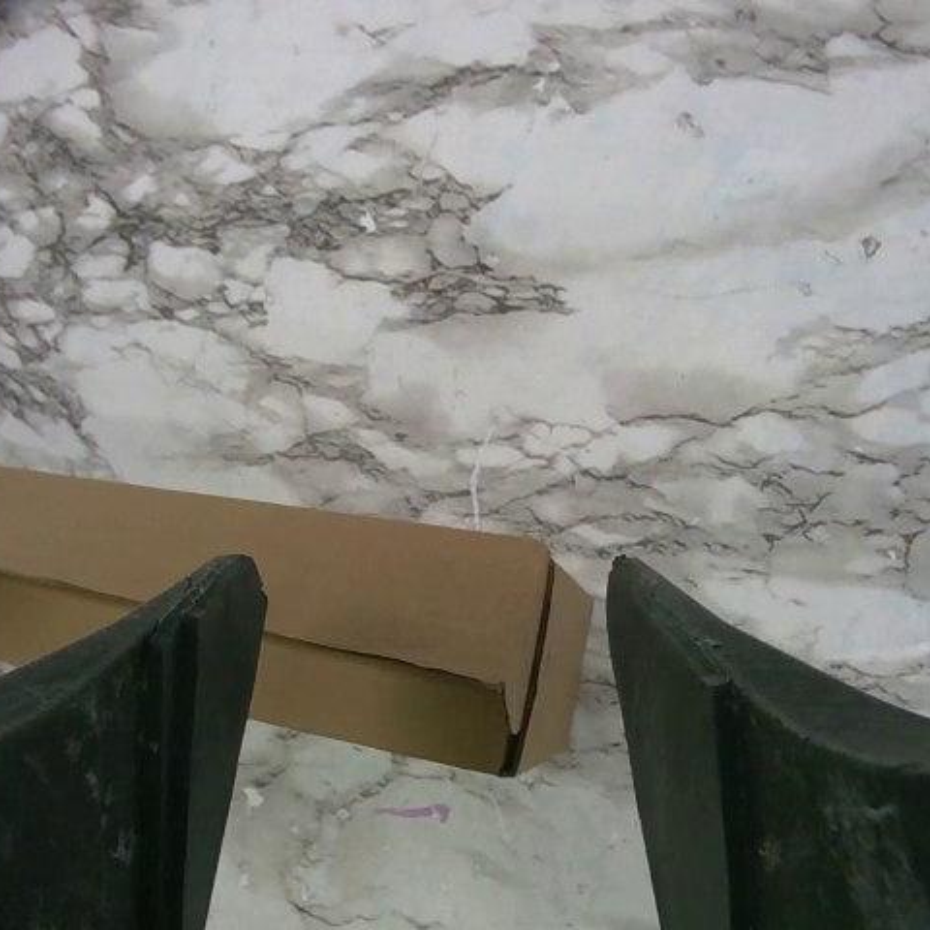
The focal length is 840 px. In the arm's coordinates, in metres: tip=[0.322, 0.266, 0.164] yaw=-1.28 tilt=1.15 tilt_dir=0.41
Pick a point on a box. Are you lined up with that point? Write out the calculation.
Box: pixel (429, 619)
Going straight down, the gripper lands at: (484, 600)
Gap right in the image ≈ -0.012 m
Gap up in the image ≈ -0.004 m
Image right, in the arm's axes = (cos(yaw), sin(yaw)) = (cos(-1.28), sin(-1.28)) = (0.287, -0.958)
Image up, in the arm's axes = (-sin(yaw), cos(yaw)) = (0.958, 0.287)
Move = gap right × image right + gap up × image up = -0.012 × (0.287, -0.958) + (-0.004) × (0.958, 0.287) = (-0.007, 0.010) m
Goal = tip + move = (0.322, 0.266) + (-0.007, 0.010) = (0.315, 0.276) m
Length of the move = √((-0.007)² + 0.010²) = 0.012 m
Lined up (within 0.02 m)? 0.012 < 0.02, so yes
